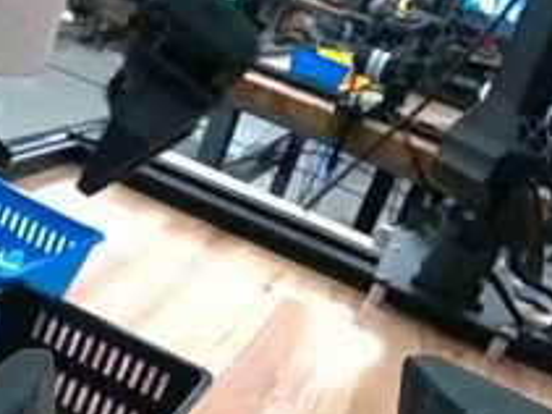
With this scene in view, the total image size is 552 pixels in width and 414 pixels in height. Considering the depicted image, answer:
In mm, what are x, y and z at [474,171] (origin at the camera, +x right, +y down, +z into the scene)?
(158, -27, 721)

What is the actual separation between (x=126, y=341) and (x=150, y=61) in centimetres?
14.8

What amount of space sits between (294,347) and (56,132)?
1.193 feet

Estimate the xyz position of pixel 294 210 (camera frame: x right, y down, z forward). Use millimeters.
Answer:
(16, 5, 916)

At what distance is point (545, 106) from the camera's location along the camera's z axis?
0.724m

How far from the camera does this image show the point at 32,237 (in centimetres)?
51.6

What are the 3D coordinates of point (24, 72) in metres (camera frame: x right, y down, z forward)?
(-0.098, -0.052, 0.323)

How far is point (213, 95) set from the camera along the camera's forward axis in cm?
45.3

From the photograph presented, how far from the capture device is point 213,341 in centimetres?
58.4

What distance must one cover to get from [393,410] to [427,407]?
505mm

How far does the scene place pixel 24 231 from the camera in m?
0.517

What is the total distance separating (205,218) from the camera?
2.759ft

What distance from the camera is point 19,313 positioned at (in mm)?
419

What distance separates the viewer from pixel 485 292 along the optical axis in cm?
83.4

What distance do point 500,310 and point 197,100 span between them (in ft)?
1.502

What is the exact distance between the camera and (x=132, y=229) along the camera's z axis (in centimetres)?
74.3

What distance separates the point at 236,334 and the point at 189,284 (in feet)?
0.261
